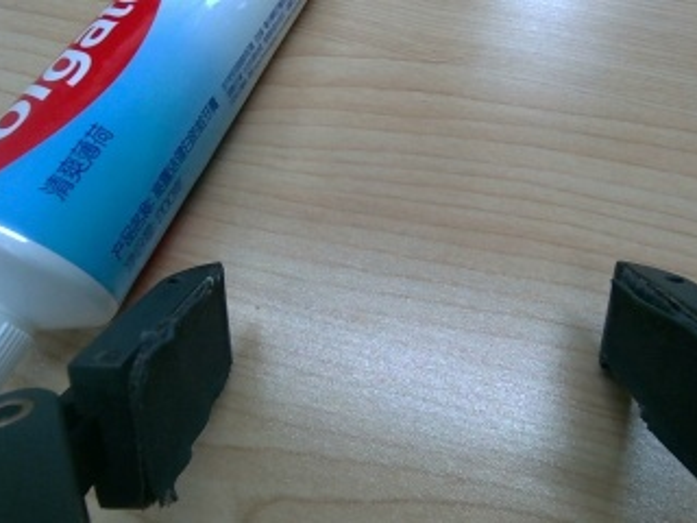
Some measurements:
The tube at (99, 142) lies at roughly 9.5cm from the camera.
In camera coordinates, the spot at pixel (258, 421) has a depth of 10.1cm.
In this photo, of the spot at pixel (144, 306) and the spot at pixel (329, 288), the one closer to the camera is the spot at pixel (144, 306).
Seen from the camera, the spot at pixel (101, 275) lies at a depth of 9.3cm.
Relative to the camera, the spot at pixel (223, 151) sits at a depth of 13.6cm.
The camera sees the spot at pixel (689, 465) at a depth of 6.8cm.
From where the picture was taken, the spot at pixel (528, 338) is about 10.6cm away.
